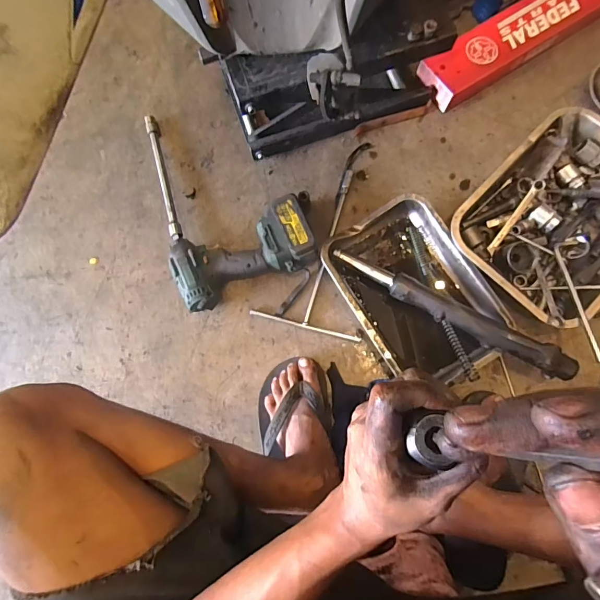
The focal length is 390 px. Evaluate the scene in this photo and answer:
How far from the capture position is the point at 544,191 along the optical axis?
2.274ft

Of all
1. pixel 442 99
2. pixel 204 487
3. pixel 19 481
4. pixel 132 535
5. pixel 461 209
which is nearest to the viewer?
pixel 19 481

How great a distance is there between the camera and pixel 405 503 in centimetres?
23.5

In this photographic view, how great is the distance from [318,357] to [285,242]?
0.206 meters

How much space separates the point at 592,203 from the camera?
71.4 centimetres

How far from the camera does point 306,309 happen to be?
2.287ft

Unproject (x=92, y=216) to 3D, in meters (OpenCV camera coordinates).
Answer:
(-0.395, -0.158, 0.743)

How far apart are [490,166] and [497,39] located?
0.838 ft

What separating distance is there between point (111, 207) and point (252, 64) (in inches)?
14.46

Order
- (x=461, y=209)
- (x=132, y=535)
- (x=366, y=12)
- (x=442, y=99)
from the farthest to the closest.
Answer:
(x=442, y=99)
(x=461, y=209)
(x=366, y=12)
(x=132, y=535)

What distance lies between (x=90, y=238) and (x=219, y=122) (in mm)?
340

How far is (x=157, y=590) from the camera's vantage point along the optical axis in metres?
0.325

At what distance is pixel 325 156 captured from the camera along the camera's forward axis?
769 mm

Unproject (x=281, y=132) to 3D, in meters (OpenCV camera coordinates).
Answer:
(-0.035, -0.318, 0.742)

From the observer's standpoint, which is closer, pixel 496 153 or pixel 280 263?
pixel 280 263

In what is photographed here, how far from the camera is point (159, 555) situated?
1.089 feet

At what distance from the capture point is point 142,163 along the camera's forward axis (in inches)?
30.19

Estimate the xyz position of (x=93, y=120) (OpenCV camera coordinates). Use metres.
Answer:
(-0.417, -0.362, 0.790)

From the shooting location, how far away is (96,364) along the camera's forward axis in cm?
70.0

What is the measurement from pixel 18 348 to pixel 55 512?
51.8 centimetres

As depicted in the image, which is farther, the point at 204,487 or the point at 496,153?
the point at 496,153

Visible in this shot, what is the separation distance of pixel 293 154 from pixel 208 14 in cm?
37.2

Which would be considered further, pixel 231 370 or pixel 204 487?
pixel 231 370
